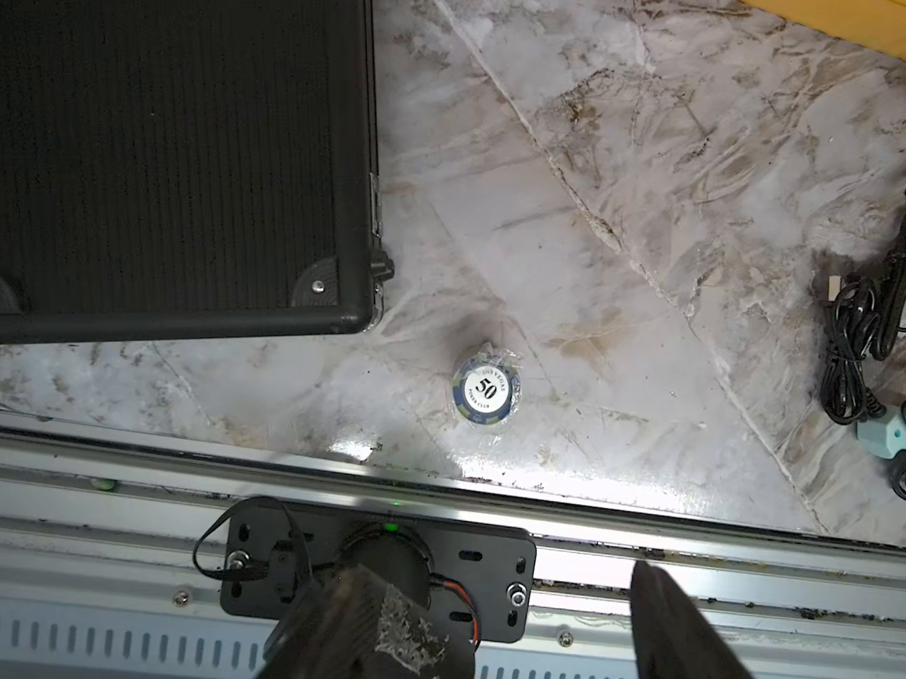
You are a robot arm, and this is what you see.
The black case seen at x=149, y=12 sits 29.2 centimeters from the gripper's fingertips.
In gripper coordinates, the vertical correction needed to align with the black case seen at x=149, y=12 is 10.8 centimeters up.
